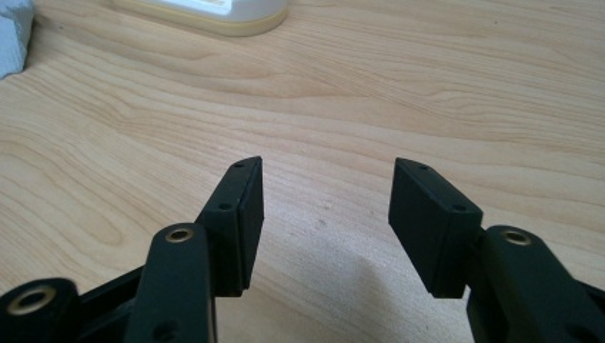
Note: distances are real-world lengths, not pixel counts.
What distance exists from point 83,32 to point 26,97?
7.8 cm

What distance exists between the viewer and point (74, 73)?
0.208 meters

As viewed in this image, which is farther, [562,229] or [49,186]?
[49,186]

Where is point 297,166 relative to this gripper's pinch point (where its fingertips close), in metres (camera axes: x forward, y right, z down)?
(0.043, -0.011, -0.009)

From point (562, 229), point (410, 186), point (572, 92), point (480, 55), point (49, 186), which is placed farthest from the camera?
point (480, 55)

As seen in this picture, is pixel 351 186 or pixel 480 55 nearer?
pixel 351 186

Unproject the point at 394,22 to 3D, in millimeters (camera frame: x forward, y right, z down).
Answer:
(232, 69, -112)

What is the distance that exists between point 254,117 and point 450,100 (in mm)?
113

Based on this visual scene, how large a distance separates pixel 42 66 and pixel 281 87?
17.1 cm

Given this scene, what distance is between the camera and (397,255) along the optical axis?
5.02 inches

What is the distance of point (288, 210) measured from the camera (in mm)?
141

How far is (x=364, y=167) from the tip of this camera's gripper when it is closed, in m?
0.047

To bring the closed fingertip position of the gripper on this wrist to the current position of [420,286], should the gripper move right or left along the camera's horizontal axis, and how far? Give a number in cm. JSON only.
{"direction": "right", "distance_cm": 3.7}

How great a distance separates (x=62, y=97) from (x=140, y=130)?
0.220 feet

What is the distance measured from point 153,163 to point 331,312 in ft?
0.372

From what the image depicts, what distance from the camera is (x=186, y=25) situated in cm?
23.8

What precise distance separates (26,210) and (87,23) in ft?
0.584

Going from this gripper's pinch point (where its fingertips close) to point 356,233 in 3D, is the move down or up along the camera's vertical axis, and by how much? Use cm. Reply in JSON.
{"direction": "down", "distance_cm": 2.0}

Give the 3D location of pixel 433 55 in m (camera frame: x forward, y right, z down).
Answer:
(0.206, 0.087, -0.077)

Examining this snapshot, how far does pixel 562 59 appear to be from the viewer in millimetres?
197

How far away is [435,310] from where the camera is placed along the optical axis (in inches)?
4.52

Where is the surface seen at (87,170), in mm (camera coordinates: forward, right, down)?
(158, -110, 0)

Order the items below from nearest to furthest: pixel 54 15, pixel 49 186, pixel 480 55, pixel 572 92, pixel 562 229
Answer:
1. pixel 562 229
2. pixel 49 186
3. pixel 572 92
4. pixel 480 55
5. pixel 54 15

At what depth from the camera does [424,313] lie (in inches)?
4.50

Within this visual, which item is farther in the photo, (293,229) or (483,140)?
(483,140)

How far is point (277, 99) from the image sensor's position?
7.30 inches

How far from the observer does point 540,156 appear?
15.3 cm
